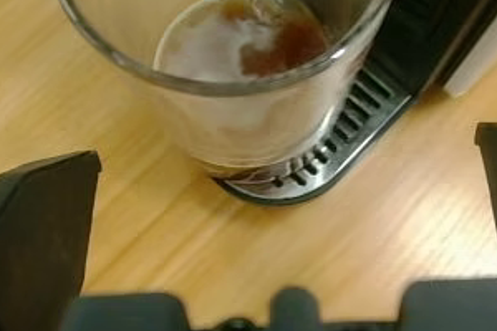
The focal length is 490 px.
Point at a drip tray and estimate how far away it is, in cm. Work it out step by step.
Position in the image: (375, 103)
Edge pixels: (252, 201), (397, 88)
Apparent size = √((397 − 252)² + (201 − 88)²) = 184 px
Actual size ≈ 6.9 cm
Distance = focal length × actual size / apparent size = 490 × 6.9 / 184 = 18.4 cm
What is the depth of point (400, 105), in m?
0.18
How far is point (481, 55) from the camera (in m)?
0.17
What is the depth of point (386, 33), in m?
0.17
